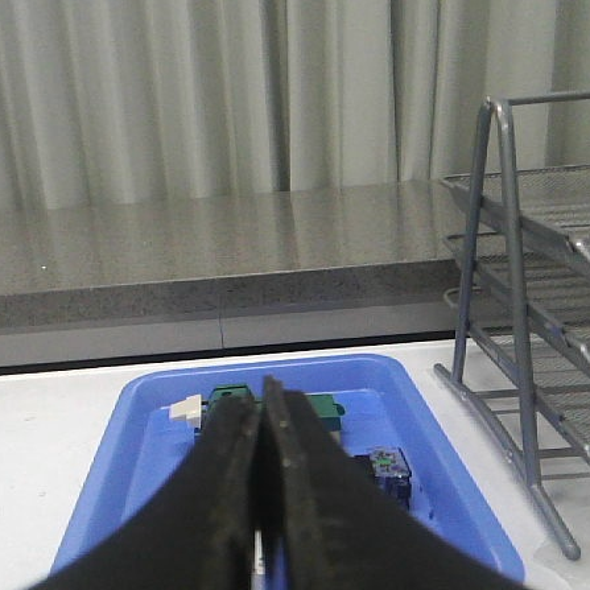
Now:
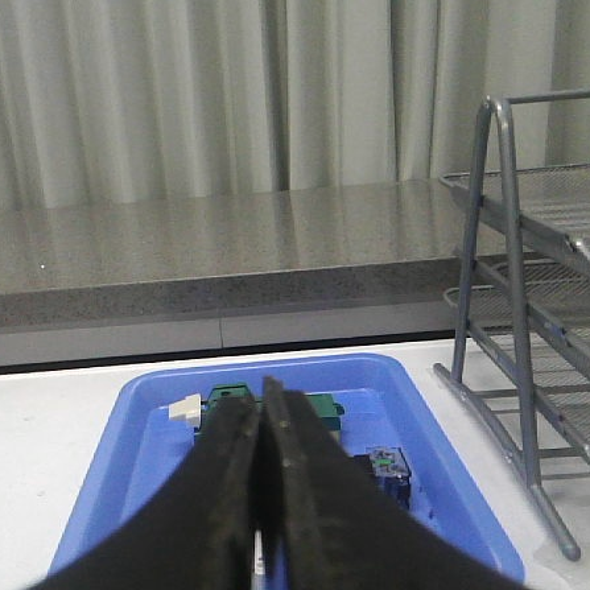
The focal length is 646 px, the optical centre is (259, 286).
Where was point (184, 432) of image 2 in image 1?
[184, 432]
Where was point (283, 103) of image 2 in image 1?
[283, 104]
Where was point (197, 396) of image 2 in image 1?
[198, 397]
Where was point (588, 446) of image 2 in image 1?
[588, 446]
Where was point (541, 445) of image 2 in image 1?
[542, 445]
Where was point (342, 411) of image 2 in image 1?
[343, 411]
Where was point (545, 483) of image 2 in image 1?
[546, 483]
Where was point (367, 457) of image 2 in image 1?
[368, 457]
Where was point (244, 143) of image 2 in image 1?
[245, 144]
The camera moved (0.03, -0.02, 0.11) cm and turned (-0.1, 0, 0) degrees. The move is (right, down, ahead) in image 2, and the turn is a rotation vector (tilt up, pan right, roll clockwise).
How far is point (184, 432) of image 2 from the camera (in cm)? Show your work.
In image 1: (184, 432)
Lens distortion: small
With the camera's turn undone = (184, 432) rotated by (0.1, 0, 0) degrees = (184, 431)
Parallax in y = 431 - 432 = -1 px, too small to triangulate
Estimated depth: about 57.1 cm
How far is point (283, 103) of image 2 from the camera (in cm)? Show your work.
In image 1: (283, 104)
Lens distortion: small
With the camera's turn undone = (283, 104) rotated by (0.1, 0, 0) degrees = (283, 103)
Parallax in x = 283 - 283 = 0 px, too small to triangulate
Estimated depth: about 123.2 cm
